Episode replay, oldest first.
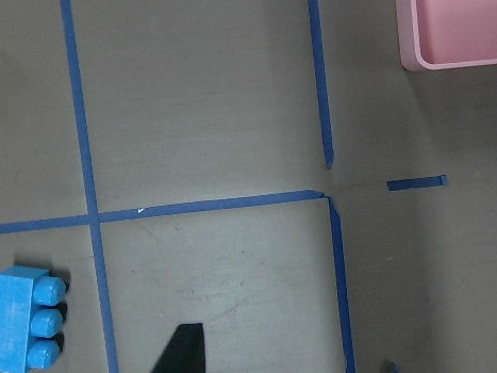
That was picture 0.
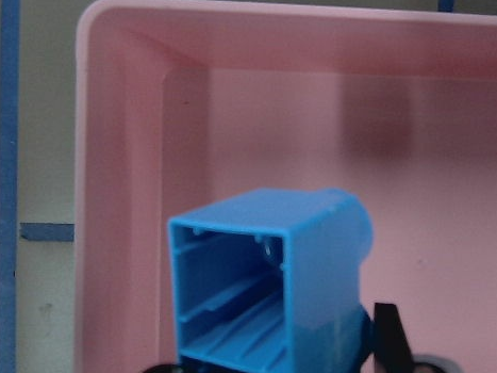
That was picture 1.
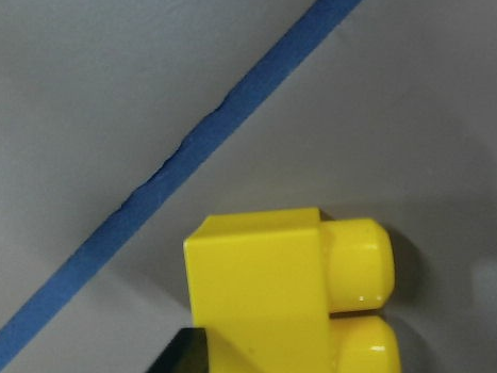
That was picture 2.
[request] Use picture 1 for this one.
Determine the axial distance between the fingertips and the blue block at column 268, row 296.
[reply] 0.7 inches.
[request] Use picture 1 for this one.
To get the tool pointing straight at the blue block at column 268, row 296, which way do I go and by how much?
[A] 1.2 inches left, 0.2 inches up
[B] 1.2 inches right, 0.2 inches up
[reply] [A]
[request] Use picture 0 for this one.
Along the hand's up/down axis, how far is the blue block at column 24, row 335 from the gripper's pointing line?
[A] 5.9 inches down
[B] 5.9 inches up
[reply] [A]
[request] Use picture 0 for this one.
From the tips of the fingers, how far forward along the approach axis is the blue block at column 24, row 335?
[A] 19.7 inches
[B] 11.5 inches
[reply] [B]
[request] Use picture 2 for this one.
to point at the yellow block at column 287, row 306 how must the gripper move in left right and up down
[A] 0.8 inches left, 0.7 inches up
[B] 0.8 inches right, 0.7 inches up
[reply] [A]
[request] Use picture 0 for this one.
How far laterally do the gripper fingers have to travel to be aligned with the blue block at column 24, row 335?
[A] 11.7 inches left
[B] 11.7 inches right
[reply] [A]
